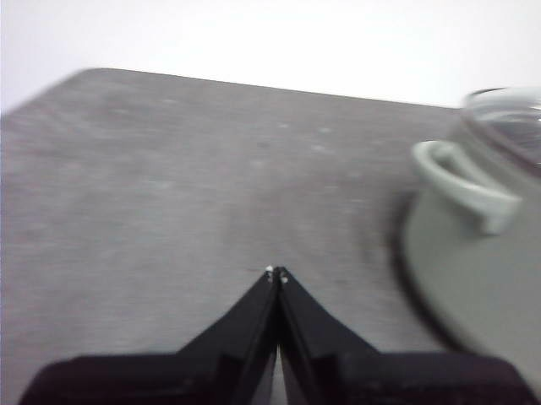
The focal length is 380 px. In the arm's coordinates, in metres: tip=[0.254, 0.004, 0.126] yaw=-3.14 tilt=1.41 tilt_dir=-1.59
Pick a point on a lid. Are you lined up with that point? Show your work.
Lid: pixel (504, 116)
Spot straight below the gripper: below the image
Error right in the image ≈ 0.183 m
Error up in the image ≈ 0.205 m
Image right, in the arm's axes = (cos(yaw), sin(yaw)) = (cos(-3.14), sin(-3.14)) = (-1.000, -0.002)
Image up, in the arm's axes = (-sin(yaw), cos(yaw)) = (0.002, -1.000)
Move = error right · image right + error up · image up = 0.183 · (-1.000, -0.002) + 0.205 · (0.002, -1.000) = (-0.183, -0.205) m
Goal = tip + move = (0.254, 0.004) + (-0.183, -0.205) = (0.071, -0.201) m
Length of the move = √((-0.183)² + (-0.205)²) = 0.275 m
Lined up (within 0.02 m)? 0.275 ≥ 0.02, so no
